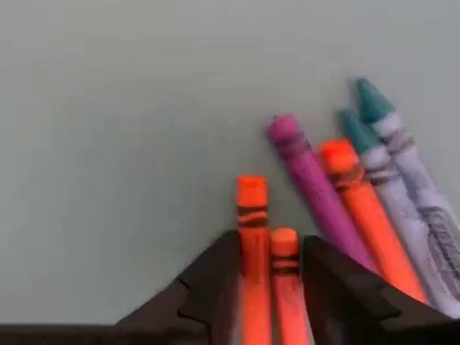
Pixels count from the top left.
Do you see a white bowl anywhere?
no
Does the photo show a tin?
no
